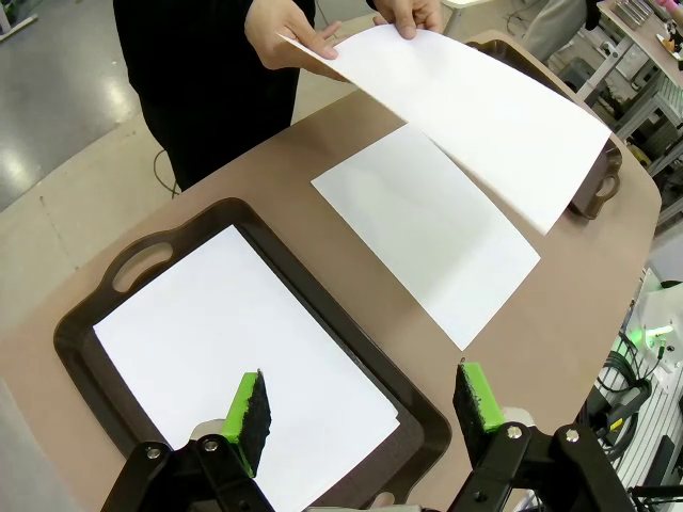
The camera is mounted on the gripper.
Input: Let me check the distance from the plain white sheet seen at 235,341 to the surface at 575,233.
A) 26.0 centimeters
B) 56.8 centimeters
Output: B
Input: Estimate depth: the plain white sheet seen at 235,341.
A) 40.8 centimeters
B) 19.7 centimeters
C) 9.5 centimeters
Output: A
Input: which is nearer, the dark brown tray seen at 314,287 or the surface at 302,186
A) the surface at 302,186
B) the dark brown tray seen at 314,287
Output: B
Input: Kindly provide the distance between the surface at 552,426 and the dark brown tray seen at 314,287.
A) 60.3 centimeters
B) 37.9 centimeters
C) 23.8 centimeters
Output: B
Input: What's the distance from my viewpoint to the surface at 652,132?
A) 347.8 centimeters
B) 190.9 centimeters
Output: B
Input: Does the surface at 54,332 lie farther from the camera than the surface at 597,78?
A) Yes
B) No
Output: B
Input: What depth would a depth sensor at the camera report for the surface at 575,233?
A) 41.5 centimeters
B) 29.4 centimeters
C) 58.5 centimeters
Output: C
